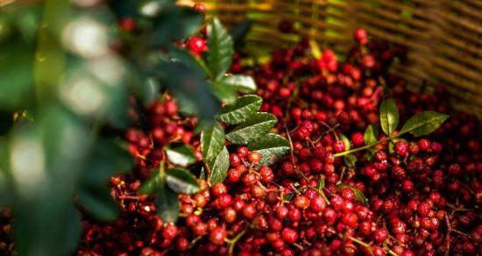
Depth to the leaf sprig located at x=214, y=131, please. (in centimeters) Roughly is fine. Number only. 24
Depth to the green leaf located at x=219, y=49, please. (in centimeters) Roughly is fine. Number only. 23
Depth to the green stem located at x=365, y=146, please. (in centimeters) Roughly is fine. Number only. 29
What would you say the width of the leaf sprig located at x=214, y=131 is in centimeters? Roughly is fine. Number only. 5
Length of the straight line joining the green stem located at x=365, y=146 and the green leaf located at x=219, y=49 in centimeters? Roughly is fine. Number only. 9
